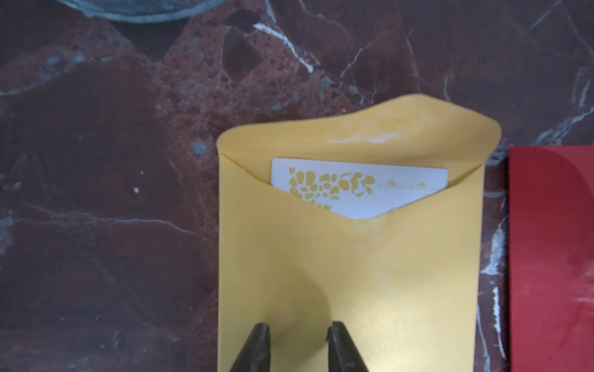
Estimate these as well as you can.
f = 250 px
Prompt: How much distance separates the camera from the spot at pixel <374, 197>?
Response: about 0.099 metres

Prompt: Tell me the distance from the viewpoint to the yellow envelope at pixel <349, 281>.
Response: about 0.099 metres

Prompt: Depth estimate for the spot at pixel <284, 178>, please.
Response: about 0.096 metres

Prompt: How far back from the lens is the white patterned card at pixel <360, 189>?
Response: about 0.099 metres

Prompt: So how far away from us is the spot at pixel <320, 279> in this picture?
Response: about 0.098 metres

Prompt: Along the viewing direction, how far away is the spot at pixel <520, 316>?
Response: about 0.107 metres

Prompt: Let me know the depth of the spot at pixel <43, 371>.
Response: about 0.089 metres

